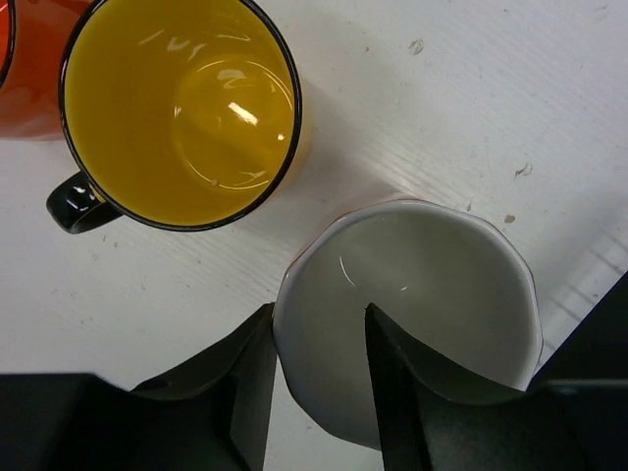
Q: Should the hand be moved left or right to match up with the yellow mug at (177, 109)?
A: left
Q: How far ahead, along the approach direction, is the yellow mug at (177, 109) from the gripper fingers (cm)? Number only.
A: 10
